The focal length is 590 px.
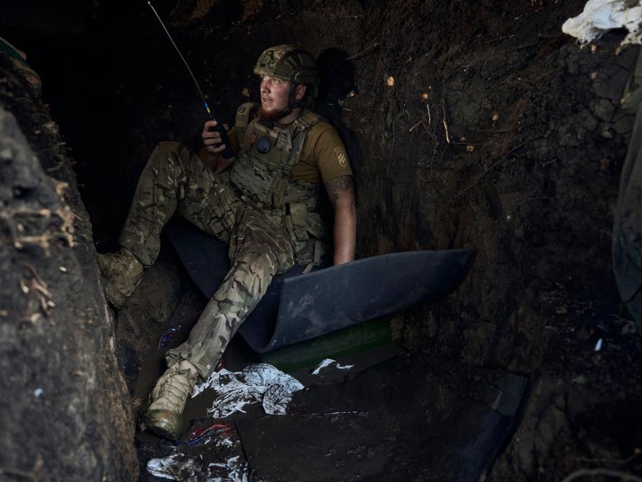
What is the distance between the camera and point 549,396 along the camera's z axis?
2.34 meters

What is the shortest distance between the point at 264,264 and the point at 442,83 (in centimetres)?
147

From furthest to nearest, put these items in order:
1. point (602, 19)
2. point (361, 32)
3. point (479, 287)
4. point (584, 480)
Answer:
point (361, 32) > point (479, 287) > point (602, 19) > point (584, 480)

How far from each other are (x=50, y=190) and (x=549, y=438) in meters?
1.98

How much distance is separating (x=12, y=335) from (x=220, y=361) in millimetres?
1976

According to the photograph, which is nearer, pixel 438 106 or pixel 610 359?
pixel 610 359

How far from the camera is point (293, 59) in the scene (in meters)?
3.85

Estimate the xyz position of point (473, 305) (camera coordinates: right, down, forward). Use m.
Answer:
(0.80, 0.34, 3.11)

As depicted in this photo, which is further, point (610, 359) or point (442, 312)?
point (442, 312)

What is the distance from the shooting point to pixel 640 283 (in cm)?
229

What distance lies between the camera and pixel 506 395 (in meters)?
2.64

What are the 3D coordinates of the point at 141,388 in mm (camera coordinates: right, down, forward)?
(-1014, 833, 3338)

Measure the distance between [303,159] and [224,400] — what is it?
1677 mm

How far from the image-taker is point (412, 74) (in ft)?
11.6

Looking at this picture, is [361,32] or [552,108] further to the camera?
[361,32]

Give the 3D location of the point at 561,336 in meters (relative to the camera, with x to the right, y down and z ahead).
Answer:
(1.00, 0.40, 2.47)

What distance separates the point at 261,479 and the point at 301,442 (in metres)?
0.30

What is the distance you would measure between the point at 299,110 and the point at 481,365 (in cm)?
210

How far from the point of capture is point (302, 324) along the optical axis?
10.3 feet

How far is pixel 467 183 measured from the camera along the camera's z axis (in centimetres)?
317

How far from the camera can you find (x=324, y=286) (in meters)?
3.06

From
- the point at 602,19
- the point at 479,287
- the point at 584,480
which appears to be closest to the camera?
the point at 584,480

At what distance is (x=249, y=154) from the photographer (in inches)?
159
